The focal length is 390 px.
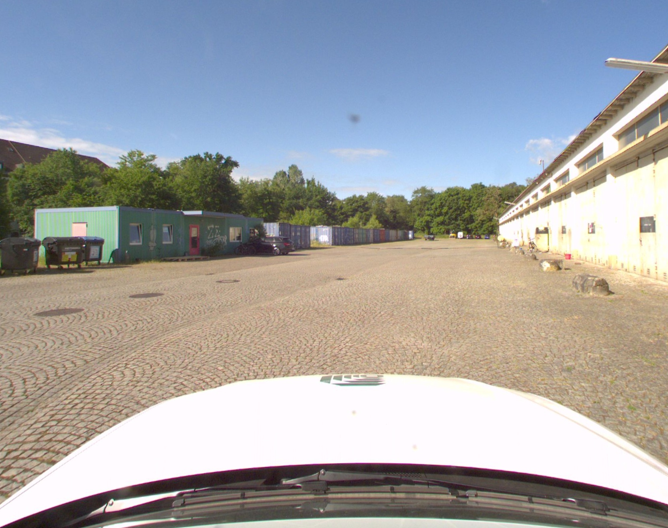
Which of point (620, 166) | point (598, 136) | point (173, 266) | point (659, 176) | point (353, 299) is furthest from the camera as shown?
point (173, 266)

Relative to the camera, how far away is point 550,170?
24223 mm

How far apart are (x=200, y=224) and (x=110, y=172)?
5884 centimetres

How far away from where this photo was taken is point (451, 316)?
6.94 m

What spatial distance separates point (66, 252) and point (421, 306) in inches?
650

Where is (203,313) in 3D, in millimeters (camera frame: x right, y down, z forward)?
(-2679, 977, 8162)

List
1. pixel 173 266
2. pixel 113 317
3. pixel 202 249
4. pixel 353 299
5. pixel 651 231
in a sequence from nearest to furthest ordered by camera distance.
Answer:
pixel 113 317, pixel 353 299, pixel 651 231, pixel 173 266, pixel 202 249

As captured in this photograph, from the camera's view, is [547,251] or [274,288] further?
[547,251]

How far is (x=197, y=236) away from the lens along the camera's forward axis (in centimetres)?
2674

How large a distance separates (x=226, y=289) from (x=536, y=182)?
2752 centimetres

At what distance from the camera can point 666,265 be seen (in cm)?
1008

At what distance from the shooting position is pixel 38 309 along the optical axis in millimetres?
8628

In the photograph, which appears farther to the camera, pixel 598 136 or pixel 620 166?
pixel 598 136

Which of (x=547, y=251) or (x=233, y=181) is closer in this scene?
(x=547, y=251)

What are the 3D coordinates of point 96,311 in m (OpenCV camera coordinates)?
(-5.01, 0.95, 8.47)

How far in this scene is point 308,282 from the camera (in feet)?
43.5

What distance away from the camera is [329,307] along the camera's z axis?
8.24 m

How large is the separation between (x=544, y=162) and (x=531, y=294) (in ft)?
63.6

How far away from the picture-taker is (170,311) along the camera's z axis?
8.34 metres

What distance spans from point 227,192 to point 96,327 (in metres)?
59.3

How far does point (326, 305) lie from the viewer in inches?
338

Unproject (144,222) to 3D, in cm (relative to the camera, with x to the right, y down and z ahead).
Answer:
(-1079, -243, 2236)

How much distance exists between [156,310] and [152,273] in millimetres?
9239
